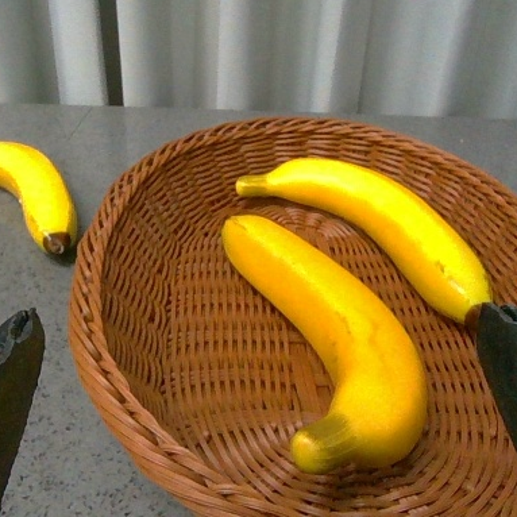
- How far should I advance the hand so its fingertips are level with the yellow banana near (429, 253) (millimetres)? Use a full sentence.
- Only counting the approach direction, the yellow banana near (429, 253) is forward of the fingertip plane by 177 mm.
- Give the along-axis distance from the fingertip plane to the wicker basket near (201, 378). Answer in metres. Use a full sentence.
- In the pointing direction, the distance still to close between the jaws and the wicker basket near (201, 378) is 0.110 m.
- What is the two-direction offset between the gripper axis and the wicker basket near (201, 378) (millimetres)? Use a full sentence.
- The gripper should go 8 mm to the left and 140 mm down.
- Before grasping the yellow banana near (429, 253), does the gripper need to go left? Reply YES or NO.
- NO
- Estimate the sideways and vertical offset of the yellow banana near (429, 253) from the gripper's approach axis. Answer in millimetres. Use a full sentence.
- Move the gripper 124 mm to the right and 112 mm down.
